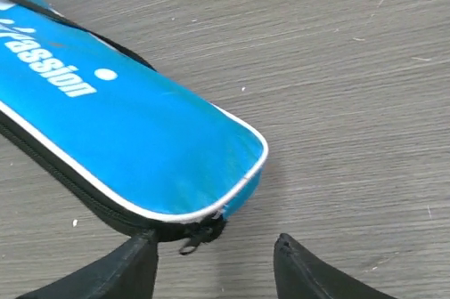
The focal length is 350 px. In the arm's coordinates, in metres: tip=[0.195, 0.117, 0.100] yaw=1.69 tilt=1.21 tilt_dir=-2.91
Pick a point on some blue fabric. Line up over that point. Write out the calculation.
Blue fabric: pixel (151, 139)
Spot straight below the gripper: (255, 267)
Error right in the picture ≈ -0.027 m
Error up in the picture ≈ 0.046 m
Picture right, in the arm's axes = (cos(yaw), sin(yaw)) = (cos(1.69), sin(1.69)) = (-0.119, 0.993)
Picture up, in the arm's axes = (-sin(yaw), cos(yaw)) = (-0.993, -0.119)
Move = error right * picture right + error up * picture up = -0.027 * (-0.119, 0.993) + 0.046 * (-0.993, -0.119) = (-0.042, -0.032) m
Target = tip + move = (0.195, 0.117) + (-0.042, -0.032) = (0.153, 0.085) m
Length of the move = sqrt((-0.042)^2 + (-0.032)^2) = 0.053 m
Lined up to begin with (within 0.02 m)? 0.053 >= 0.02, so no
